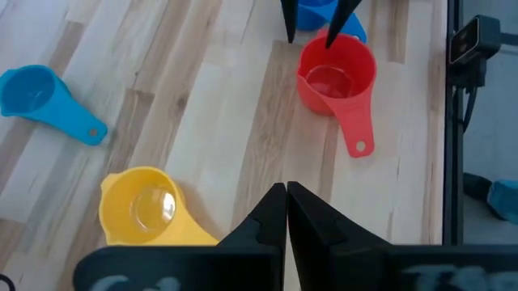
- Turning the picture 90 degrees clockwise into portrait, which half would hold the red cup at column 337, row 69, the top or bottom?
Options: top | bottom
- bottom
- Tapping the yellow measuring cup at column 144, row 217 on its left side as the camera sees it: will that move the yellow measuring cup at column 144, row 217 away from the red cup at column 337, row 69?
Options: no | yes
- no
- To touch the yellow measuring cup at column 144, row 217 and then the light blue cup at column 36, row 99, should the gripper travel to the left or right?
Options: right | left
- left
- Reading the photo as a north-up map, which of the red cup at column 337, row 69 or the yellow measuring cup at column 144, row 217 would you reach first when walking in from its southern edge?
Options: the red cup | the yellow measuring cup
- the yellow measuring cup
